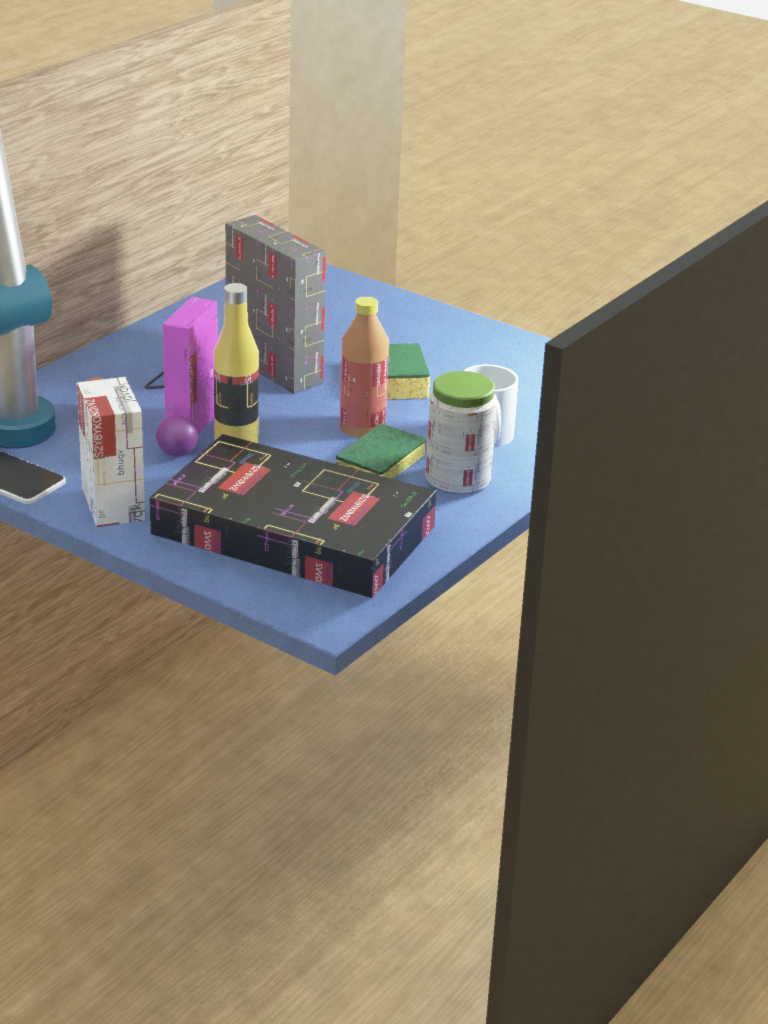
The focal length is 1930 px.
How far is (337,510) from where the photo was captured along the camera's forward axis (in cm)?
240.1

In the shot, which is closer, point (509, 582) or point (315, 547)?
point (315, 547)

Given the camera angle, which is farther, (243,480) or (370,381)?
(370,381)

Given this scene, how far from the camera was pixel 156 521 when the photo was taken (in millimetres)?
2428

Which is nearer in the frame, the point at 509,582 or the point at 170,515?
the point at 170,515

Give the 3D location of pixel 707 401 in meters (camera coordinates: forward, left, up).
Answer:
(2.190, -0.367, 0.126)

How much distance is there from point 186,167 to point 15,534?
616mm

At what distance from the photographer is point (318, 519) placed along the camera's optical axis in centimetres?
238.1

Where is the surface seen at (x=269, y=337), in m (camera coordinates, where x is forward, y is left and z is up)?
(2.783, 0.165, 0.252)

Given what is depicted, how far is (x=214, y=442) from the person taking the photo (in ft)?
8.327

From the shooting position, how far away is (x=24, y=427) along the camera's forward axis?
2603 millimetres

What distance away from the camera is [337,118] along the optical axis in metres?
4.127

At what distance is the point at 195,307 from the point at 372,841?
885 mm

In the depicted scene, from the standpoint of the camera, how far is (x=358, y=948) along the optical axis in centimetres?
275.6

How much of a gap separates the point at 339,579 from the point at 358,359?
0.399 metres

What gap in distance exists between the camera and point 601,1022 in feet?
8.603

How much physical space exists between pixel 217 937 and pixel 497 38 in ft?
14.170
